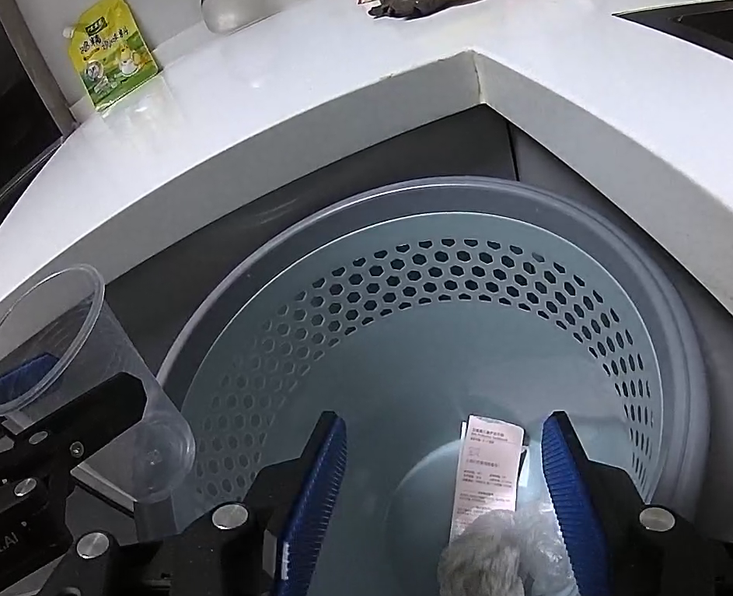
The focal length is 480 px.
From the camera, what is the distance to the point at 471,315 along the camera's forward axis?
1.047 feet

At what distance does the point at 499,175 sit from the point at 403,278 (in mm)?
97

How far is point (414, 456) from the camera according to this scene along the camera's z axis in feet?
1.311

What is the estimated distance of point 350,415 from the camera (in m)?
0.359

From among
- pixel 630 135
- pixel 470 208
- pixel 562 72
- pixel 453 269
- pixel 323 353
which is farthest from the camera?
pixel 323 353

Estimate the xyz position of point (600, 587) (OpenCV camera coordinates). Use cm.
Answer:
(3.7, 4.8, 6.1)

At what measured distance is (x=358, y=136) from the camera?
0.260m

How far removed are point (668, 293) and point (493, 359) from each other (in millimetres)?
190

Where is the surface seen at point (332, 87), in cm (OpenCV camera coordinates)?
(-2.3, -12.0, 25.6)

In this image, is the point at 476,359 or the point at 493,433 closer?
the point at 476,359

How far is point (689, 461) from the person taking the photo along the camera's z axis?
0.403ft

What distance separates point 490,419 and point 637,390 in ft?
0.668

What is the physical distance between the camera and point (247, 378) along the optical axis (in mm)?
294

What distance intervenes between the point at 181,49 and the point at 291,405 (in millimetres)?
657

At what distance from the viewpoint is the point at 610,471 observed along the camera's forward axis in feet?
0.280

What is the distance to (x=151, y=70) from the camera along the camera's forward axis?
2.193 feet
